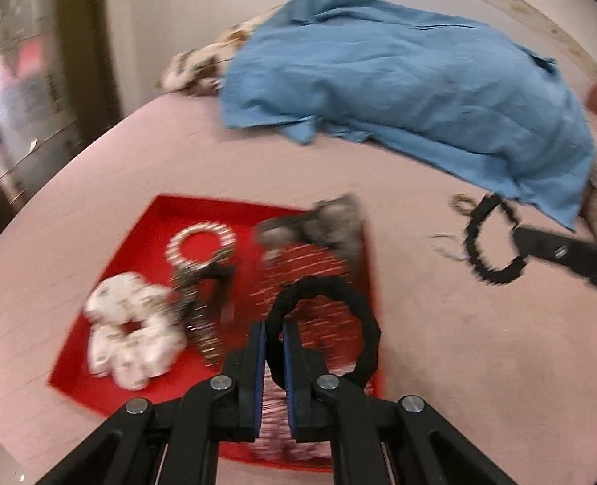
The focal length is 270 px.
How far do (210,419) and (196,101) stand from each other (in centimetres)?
69.4

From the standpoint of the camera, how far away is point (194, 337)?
7.08 inches

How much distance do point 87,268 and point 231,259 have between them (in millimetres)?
166

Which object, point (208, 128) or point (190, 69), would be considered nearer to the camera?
point (208, 128)

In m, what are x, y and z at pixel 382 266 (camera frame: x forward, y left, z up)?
(0.288, -0.092, -0.026)

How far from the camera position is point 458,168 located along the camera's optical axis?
19.29 inches

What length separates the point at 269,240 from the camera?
0.794 ft

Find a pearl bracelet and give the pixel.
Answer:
[200,244]

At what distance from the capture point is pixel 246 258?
0.268 metres

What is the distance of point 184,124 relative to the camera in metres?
0.492

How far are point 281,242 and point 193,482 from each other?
206 millimetres

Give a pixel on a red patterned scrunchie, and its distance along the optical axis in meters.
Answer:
(300,267), 0.196 meters

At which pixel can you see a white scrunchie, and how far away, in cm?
(131, 333), 16.6 cm

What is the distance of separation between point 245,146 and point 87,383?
41.4cm

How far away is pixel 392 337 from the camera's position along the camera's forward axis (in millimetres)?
228

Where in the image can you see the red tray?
(171, 213)

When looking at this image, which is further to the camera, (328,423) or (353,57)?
(353,57)

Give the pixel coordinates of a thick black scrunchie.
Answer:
(349, 311)

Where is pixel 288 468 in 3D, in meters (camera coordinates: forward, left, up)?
(0.119, 0.003, -0.131)

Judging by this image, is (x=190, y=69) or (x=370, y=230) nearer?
(x=370, y=230)

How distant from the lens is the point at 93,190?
334 millimetres

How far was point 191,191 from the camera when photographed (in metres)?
0.342
